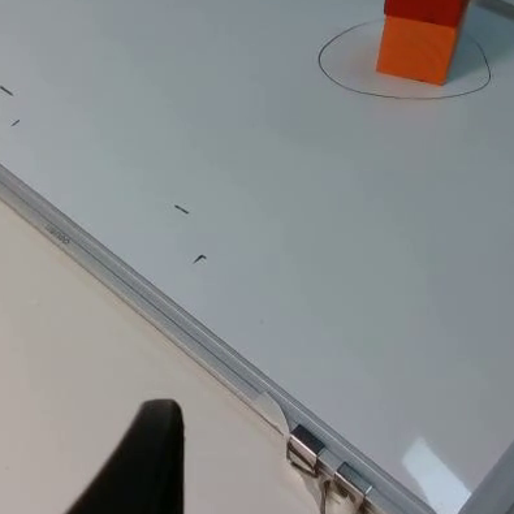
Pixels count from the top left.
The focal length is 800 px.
If this photo were printed mirror-reversed across a two-page spread, which page would the whiteboard at pixel 406,267 be on, left or right?
Answer: left
If this photo were printed and then turned round through a half circle, which side would the orange cube at pixel 418,48 be on, right or left?
Answer: left
